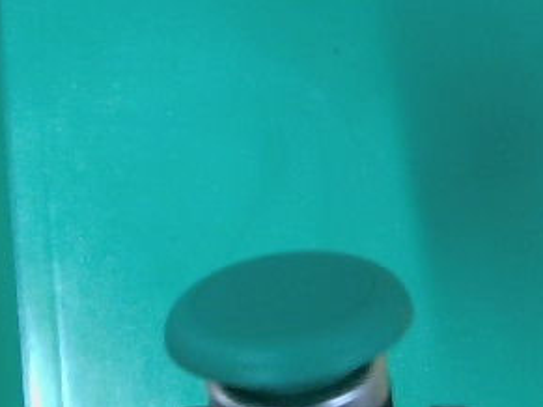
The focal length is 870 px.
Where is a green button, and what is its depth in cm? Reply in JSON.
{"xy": [286, 323], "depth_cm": 13.1}
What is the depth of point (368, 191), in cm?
28.2
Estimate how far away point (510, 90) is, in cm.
28.2
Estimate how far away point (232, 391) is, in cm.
13.1
